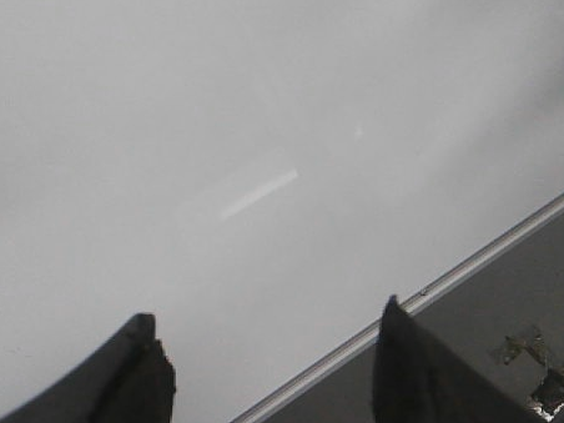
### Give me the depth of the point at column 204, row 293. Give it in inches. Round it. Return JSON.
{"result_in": 14}

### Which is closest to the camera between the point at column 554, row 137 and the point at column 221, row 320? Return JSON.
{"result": "point at column 221, row 320"}

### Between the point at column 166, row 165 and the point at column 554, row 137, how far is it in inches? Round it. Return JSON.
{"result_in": 11}

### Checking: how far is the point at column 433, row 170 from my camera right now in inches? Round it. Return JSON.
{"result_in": 15}

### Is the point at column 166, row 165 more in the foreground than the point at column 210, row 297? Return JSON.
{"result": true}

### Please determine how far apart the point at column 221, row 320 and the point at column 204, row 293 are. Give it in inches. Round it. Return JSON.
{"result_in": 1}

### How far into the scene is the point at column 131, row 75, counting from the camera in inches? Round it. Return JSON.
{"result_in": 11}

